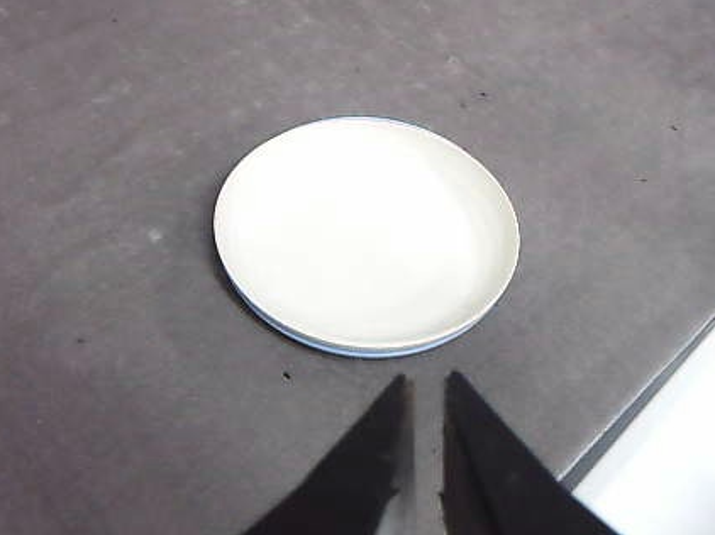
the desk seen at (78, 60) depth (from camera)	604 millimetres.
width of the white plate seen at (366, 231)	207 millimetres.
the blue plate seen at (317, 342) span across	207 millimetres.
